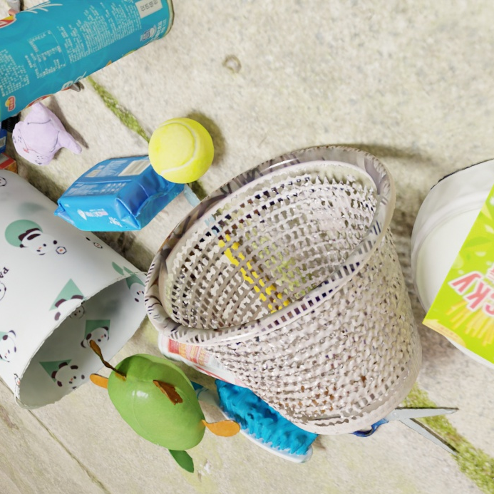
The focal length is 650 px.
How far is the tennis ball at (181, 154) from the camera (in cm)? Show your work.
Endpoints: (148, 150), (214, 150)
Actual size ≈ 6.6 cm
Apparent size = 214 − 148 = 66 px
Depth = focal length × actual size / apparent size = 650 × 6.6 / 66 = 65.0 cm
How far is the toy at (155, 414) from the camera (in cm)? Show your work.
Endpoints: (89, 341), (197, 445)
Actual size ≈ 19.7 cm
Apparent size = √((197 − 89)² + (445 − 341)²) = 150 px
Depth = focal length × actual size / apparent size = 650 × 19.7 / 150 = 85.4 cm
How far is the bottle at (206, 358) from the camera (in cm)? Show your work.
Endpoints: (158, 344), (246, 384)
Actual size ≈ 12.0 cm
Apparent size = √((246 − 158)² + (384 − 344)²) = 97 px
Depth = focal length × actual size / apparent size = 650 × 12.0 / 97 = 80.4 cm
